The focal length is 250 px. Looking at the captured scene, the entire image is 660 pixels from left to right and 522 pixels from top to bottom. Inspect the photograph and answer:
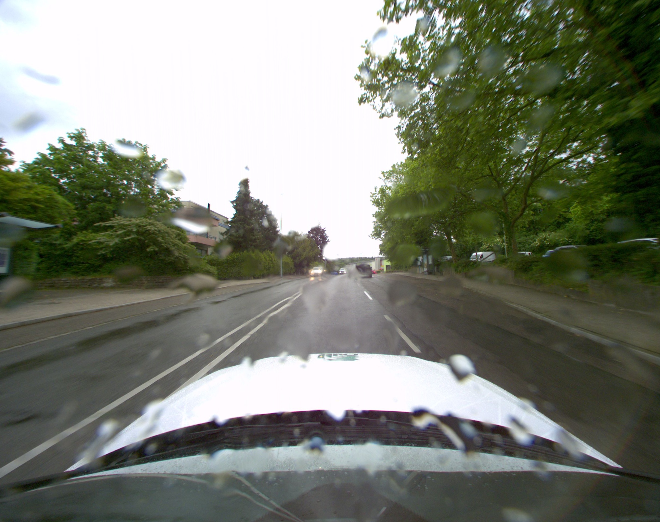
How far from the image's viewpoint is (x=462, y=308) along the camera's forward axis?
8141mm

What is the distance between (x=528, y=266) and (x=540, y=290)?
2.81 metres

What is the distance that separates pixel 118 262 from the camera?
15414mm

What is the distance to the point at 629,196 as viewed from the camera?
6.06 metres

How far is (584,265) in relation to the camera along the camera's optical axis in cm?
864

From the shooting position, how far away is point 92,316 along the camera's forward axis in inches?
280

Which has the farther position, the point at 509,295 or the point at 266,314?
the point at 509,295

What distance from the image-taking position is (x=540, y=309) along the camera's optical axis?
6.92 m

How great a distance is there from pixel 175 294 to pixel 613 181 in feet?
55.3

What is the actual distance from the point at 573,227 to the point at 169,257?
51.5 meters

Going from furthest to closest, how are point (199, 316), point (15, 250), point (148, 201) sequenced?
1. point (148, 201)
2. point (15, 250)
3. point (199, 316)

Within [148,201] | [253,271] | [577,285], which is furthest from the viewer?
[253,271]

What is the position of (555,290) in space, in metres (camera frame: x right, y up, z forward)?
(8.46, -1.17, 9.44)

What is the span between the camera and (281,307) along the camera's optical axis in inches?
327

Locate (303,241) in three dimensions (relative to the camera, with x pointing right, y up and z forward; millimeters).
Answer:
(-5742, 3289, 45721)

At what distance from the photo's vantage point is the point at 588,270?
8389mm

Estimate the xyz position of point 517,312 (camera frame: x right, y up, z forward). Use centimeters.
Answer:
(522, -150, 705)

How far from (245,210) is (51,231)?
19.5 metres

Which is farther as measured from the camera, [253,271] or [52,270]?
[253,271]

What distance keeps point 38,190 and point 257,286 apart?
34.7ft

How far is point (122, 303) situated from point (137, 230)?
23.3 ft

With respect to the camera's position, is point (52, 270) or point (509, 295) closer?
point (509, 295)

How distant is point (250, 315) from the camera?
7.10 m
